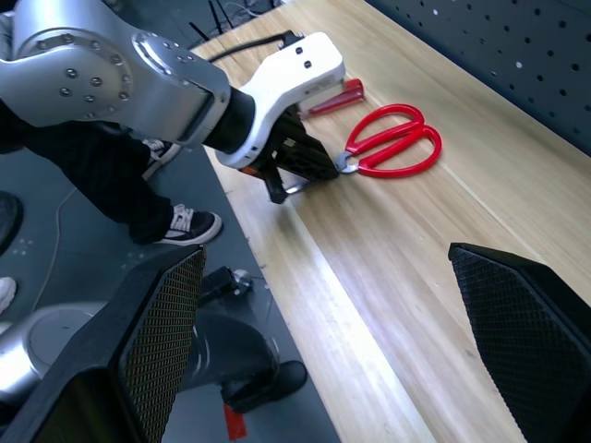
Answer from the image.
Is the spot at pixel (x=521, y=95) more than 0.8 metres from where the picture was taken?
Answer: No
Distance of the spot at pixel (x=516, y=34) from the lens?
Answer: 0.312 metres
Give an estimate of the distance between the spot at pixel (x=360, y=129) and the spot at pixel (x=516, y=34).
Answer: 0.154 metres
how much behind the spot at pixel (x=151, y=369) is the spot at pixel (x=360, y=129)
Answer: 0.310 metres
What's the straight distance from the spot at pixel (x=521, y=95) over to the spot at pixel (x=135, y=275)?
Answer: 0.385 metres
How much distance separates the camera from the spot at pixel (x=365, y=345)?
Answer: 0.271 metres
